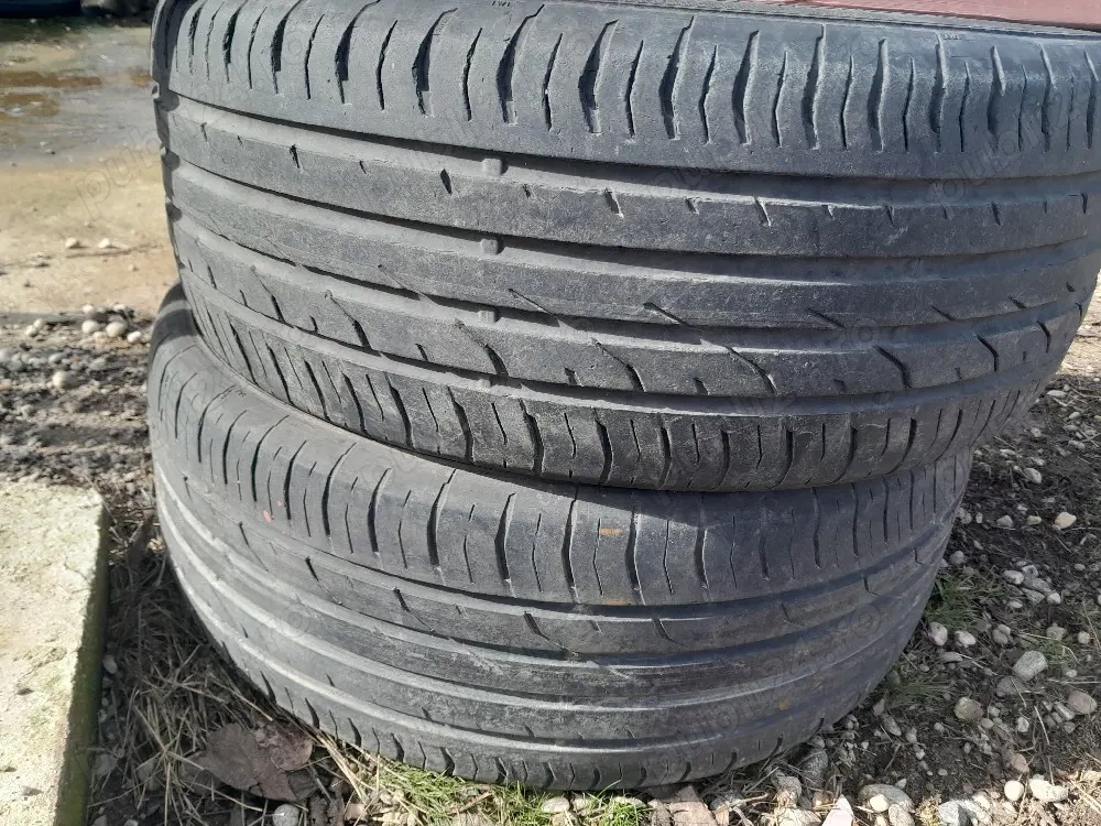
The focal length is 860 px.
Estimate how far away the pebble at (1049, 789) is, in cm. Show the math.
Endpoints: (1028, 782), (1067, 799)
Actual span: about 2.7 cm
Apparent span = sqrt((1067 - 1028)^2 + (799 - 782)^2) = 43 px
Distance = focal length * actual span / apparent span = 860 * 2.7 / 43 = 54.0 cm
